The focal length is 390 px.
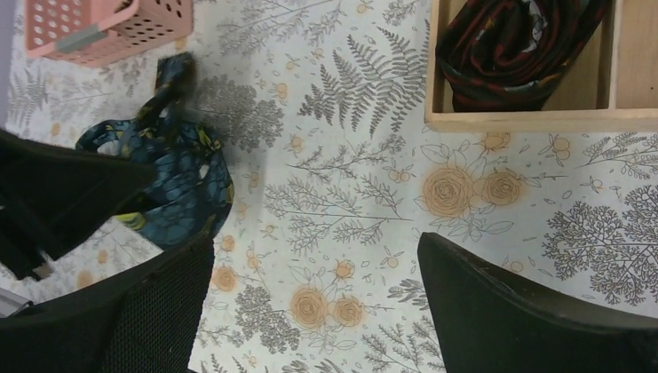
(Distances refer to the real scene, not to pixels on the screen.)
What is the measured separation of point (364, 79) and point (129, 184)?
0.722ft

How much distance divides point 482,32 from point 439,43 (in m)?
0.03

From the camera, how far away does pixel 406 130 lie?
340mm

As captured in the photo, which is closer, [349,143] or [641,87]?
[641,87]

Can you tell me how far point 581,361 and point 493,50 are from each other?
0.758ft

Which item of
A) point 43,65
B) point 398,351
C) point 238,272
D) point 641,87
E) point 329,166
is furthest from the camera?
point 43,65

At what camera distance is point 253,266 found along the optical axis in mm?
403

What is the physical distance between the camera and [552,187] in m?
0.29

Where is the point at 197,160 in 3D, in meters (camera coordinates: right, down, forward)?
(-0.108, -0.021, 0.311)

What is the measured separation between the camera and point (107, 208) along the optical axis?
10.06 inches

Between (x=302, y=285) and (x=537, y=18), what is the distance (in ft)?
0.95

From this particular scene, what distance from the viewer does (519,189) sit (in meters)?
0.30

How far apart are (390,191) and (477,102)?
110 millimetres

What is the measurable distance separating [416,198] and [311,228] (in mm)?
107

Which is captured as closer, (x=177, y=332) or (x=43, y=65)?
(x=177, y=332)

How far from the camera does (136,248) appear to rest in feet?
1.58

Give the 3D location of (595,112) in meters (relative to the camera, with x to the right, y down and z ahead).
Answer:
(0.164, -0.046, 0.240)

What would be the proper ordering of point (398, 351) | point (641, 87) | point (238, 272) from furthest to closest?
point (238, 272)
point (398, 351)
point (641, 87)

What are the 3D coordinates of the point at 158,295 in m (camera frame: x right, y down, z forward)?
(-0.044, 0.028, 0.097)

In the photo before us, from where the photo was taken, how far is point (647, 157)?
0.878 feet

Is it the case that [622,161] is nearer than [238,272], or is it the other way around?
[622,161]

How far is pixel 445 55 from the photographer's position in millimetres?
263

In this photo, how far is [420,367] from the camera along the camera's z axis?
32.5cm
